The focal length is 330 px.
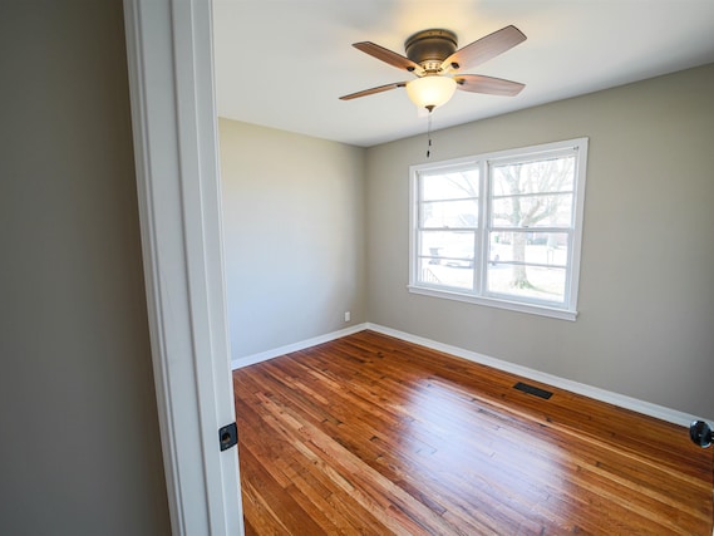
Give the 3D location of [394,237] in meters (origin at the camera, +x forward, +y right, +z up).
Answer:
(4.32, 0.51, 0.40)

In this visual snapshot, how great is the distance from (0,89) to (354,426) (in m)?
2.50

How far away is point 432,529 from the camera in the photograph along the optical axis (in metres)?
1.64

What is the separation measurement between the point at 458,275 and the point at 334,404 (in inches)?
78.9

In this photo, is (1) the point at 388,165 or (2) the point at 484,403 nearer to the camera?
(2) the point at 484,403

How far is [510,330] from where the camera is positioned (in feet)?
10.8

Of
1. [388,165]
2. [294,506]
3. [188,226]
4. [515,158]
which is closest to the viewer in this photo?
[188,226]

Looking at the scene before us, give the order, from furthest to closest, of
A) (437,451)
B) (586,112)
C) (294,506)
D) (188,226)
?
(586,112) > (437,451) > (294,506) > (188,226)

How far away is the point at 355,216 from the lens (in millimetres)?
4526

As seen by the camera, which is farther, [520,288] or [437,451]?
[520,288]

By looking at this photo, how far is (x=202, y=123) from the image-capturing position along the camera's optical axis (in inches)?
28.4

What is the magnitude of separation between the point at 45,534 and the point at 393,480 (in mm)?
1663

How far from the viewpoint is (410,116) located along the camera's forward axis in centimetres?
318

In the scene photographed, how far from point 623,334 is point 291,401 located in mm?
2818

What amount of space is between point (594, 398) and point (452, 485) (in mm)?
1723

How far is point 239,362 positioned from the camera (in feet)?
11.8

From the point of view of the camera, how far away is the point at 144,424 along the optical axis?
821 millimetres

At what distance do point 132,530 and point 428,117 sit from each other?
3.39 m

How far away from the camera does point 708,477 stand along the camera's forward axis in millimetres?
1881

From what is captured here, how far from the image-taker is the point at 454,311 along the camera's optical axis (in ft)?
12.3

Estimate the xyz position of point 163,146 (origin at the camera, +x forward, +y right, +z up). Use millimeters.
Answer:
(673, -386, 244)

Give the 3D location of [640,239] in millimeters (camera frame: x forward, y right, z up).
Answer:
(2470, 2199, 225)

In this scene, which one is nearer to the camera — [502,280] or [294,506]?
[294,506]
